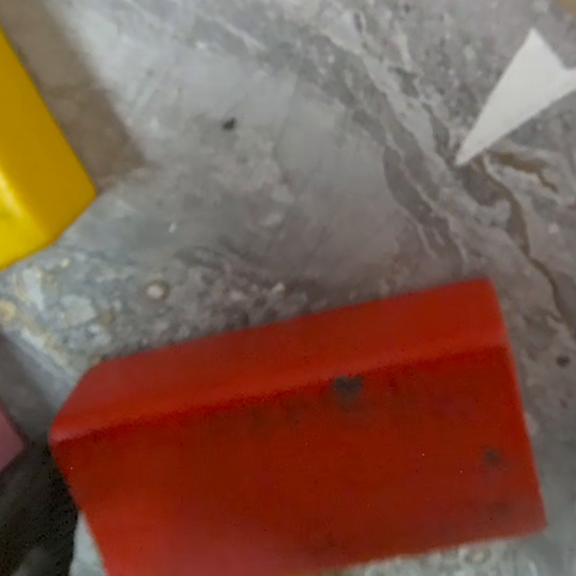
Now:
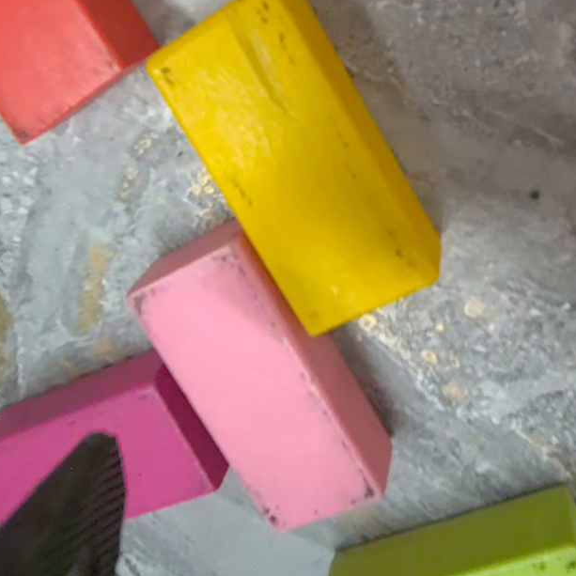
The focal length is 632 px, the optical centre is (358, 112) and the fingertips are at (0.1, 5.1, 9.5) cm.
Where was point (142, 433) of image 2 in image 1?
out of view
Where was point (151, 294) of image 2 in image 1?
out of view
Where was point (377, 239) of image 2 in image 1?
out of view
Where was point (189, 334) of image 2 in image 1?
out of view
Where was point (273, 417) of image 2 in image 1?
out of view
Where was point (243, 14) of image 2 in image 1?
out of view
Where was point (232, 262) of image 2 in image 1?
out of view
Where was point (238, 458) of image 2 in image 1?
out of view
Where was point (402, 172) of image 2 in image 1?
[32, 84]
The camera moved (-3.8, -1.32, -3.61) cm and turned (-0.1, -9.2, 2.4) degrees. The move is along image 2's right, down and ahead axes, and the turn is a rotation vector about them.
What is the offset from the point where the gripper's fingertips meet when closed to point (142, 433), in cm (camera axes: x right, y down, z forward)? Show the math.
In image 1: out of view, so can't triangulate
Depth by eye ≈ 13.6 cm
Right of the camera ≈ -4.6 cm
Down from the camera ≈ 6.5 cm
From the fingertips = (right, down, depth) - fingertips = (-4.6, 6.5, 13.6) - (0.1, 5.1, 9.5) = (-4.7, 1.4, 4.1) cm
Between the fingers? no
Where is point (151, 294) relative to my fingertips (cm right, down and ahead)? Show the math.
In image 1: out of view, so can't triangulate
Depth by eye ≈ 12.6 cm
Right of the camera ≈ -4.1 cm
Down from the camera ≈ 3.4 cm
From the fingertips = (right, down, depth) - fingertips = (-4.1, 3.4, 12.6) - (0.1, 5.1, 9.5) = (-4.2, -1.7, 3.1) cm
Between the fingers? no
